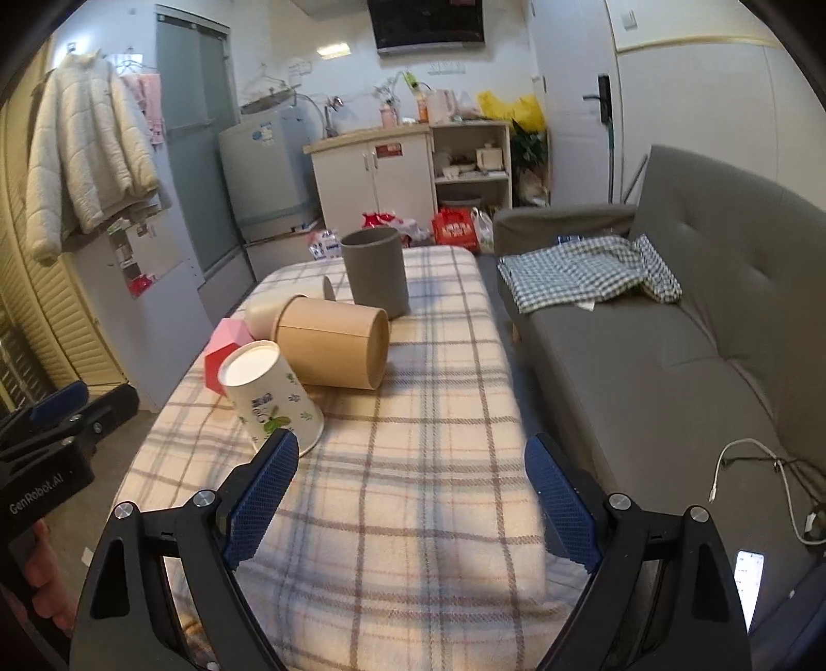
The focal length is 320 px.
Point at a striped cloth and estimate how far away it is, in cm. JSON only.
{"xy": [402, 553], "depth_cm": 17.2}
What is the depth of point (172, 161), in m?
1.086
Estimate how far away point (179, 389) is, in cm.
32.7
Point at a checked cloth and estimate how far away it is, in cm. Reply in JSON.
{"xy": [592, 269], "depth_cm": 77.3}
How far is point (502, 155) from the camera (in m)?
1.720
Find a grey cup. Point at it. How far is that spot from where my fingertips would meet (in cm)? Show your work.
Where the fingertips would meet: at (415, 433), depth ≈ 12.9 cm
Grey cup: at (374, 261), depth ≈ 34.3 cm
Ahead = object depth - fingertip depth = 34.3 - 12.9 = 21.4 cm
Right of the fingertips ≈ -4.4 cm
Down from the fingertips ≈ -12.9 cm
Straight-line distance = √(ahead² + right² + down²) = √(21.4² + (-4.4)² + (-12.9)²) = 25.4 cm
